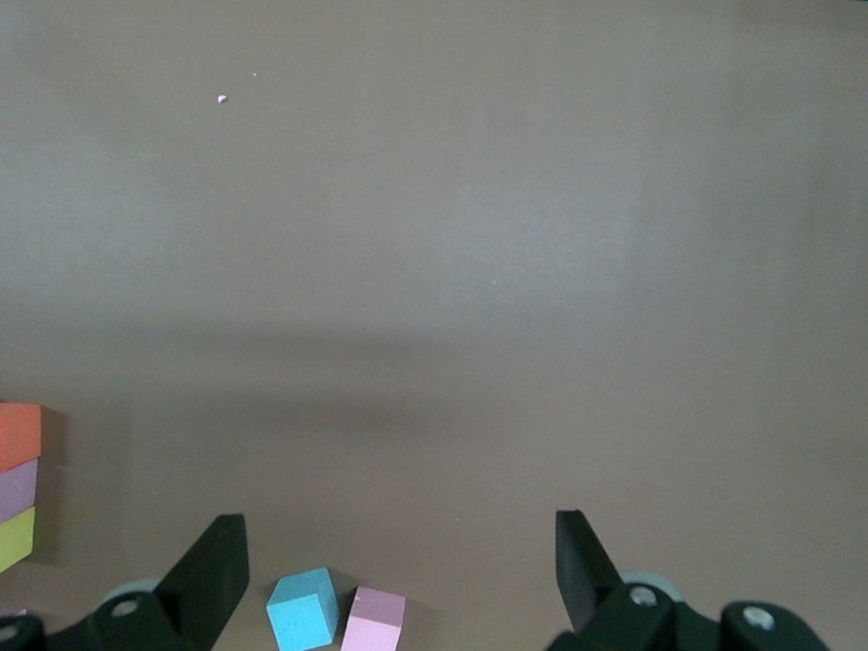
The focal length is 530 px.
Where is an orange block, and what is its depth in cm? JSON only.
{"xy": [19, 419], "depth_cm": 59.1}
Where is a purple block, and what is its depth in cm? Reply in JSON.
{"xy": [22, 487], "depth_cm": 60.7}
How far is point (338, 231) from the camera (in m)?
0.596
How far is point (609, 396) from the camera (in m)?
0.604
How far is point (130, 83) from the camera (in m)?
0.588
